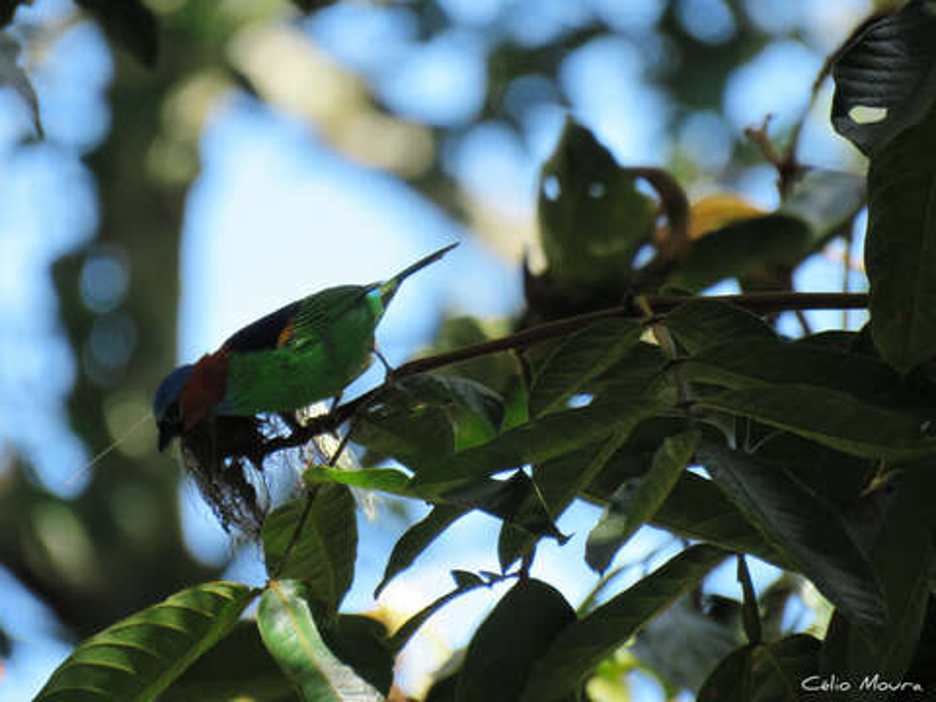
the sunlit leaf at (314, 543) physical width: 31 millimetres
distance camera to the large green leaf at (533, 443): 518 millimetres
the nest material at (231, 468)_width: 29 millimetres
